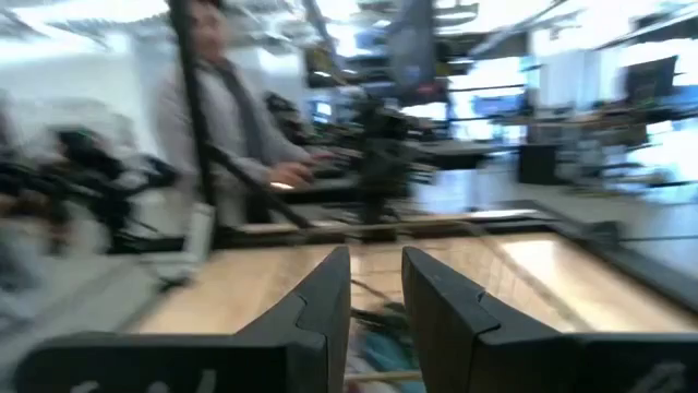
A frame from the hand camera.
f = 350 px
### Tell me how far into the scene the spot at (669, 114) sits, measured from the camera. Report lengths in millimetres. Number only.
3973

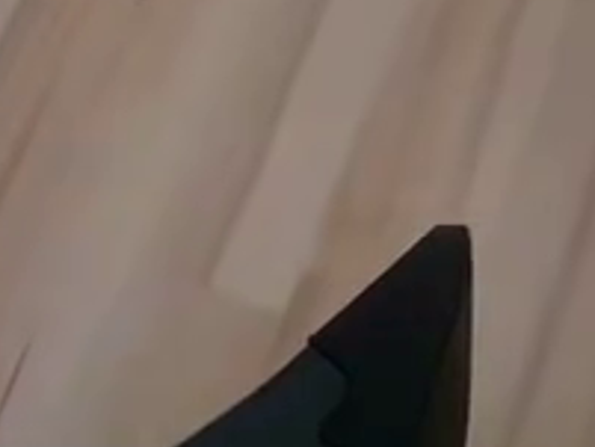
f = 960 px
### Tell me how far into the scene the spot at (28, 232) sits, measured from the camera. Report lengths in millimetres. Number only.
285

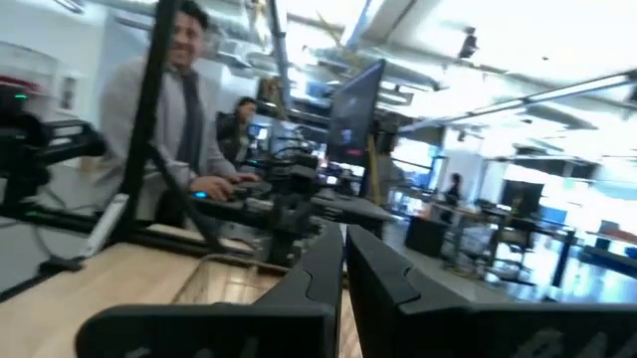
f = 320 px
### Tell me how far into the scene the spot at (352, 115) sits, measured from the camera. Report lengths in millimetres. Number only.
1294

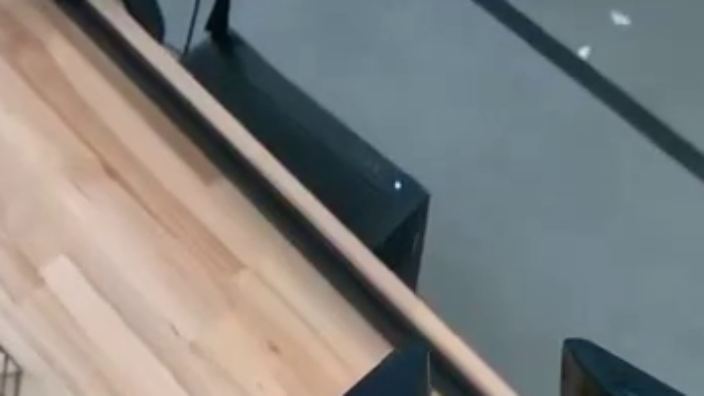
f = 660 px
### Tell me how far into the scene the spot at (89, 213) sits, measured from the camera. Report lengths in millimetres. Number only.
562

